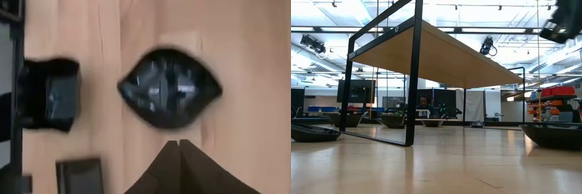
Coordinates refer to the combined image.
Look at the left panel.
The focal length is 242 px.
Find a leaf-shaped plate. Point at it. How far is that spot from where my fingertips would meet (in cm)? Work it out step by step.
Where the fingertips would meet: at (179, 151), depth ≈ 10.9 cm
Leaf-shaped plate: at (170, 97), depth ≈ 24.2 cm
Forward = object depth − fingertip depth = 24.2 − 10.9 = 13.3 cm
Right of the fingertips ≈ 0.4 cm
Down from the fingertips ≈ -3.1 cm
Distance = √(forward² + right² + down²) = √(13.3² + 0.4² + (-3.1)²) = 13.7 cm
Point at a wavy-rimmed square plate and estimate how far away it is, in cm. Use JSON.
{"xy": [52, 94], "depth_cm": 30.2}
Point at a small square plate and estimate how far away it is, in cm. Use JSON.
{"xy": [79, 176], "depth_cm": 28.5}
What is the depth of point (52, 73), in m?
0.295
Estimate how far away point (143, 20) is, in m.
0.288
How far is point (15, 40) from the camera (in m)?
0.338
